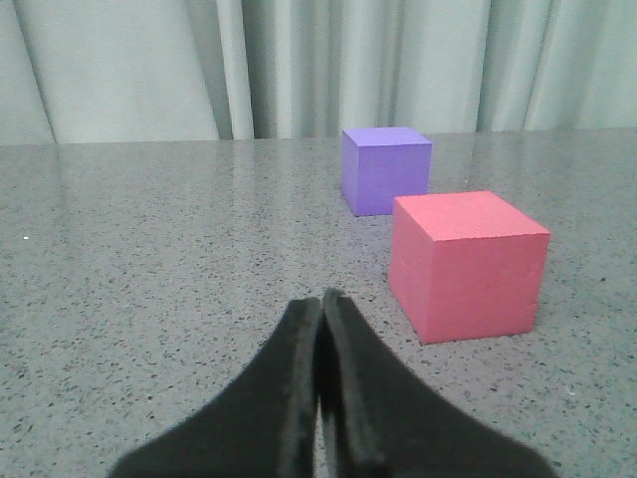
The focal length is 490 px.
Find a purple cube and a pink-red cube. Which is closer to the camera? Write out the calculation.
Purple cube: pixel (385, 159), depth ≈ 38.7 cm
Pink-red cube: pixel (468, 253), depth ≈ 23.3 cm
Compare the depths: 23.3 < 38.7
Closer: pink-red cube
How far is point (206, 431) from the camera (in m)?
0.064
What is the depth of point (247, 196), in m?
0.444
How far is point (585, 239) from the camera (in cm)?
36.6
